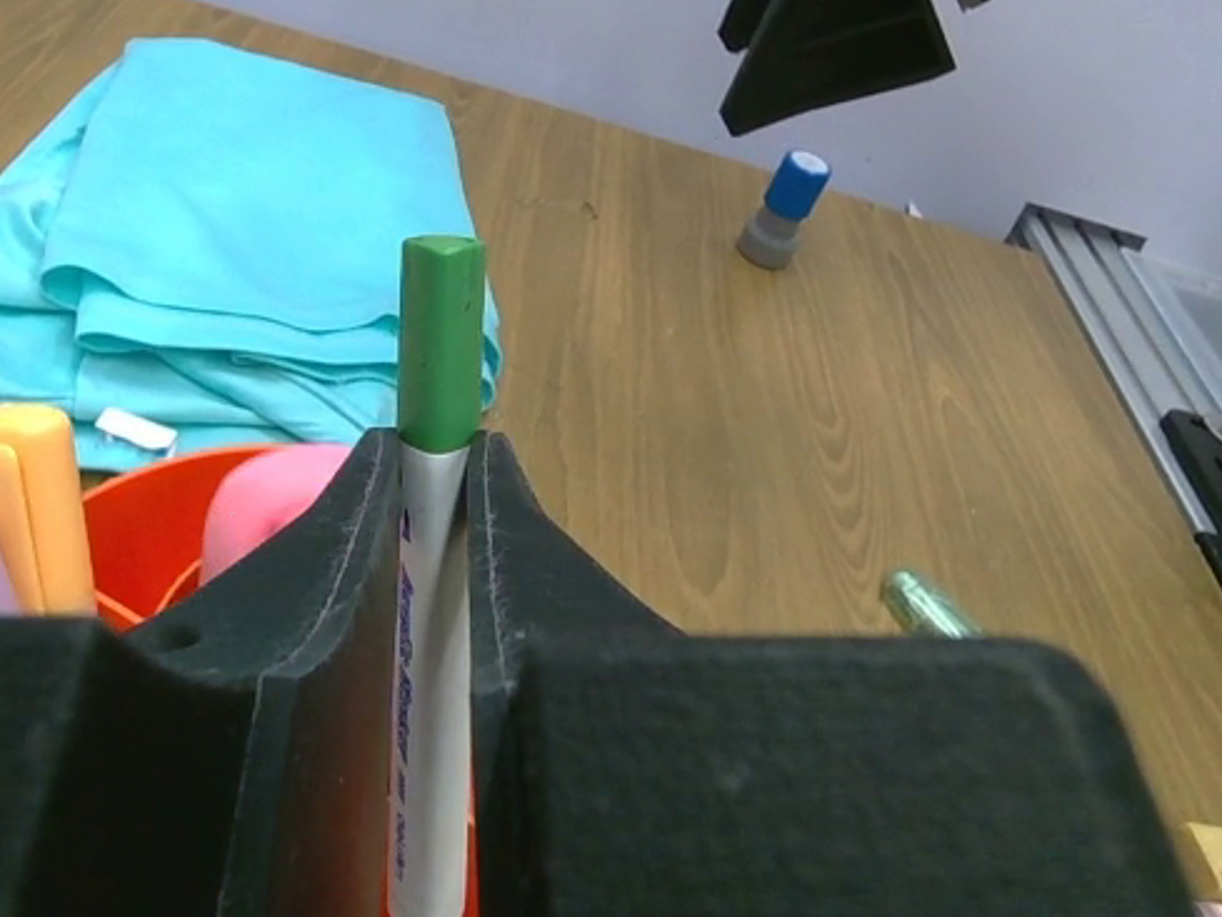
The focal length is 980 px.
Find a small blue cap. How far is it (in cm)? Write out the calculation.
Position in the image: (800, 181)
Edges: (781, 216), (812, 156)
Size in the image = sqrt((812 - 781)**2 + (216 - 156)**2) = 68 px
Physical size ~ 3.6 cm
Distance = focal length * physical size / size in the image = 980 * 3.6 / 68 = 51.9 cm
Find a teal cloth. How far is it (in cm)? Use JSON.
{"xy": [183, 256], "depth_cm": 40.9}
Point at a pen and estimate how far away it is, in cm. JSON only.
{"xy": [443, 268], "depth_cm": 13.1}
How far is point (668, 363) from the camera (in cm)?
47.7
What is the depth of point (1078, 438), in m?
0.516
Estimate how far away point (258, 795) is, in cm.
5.4
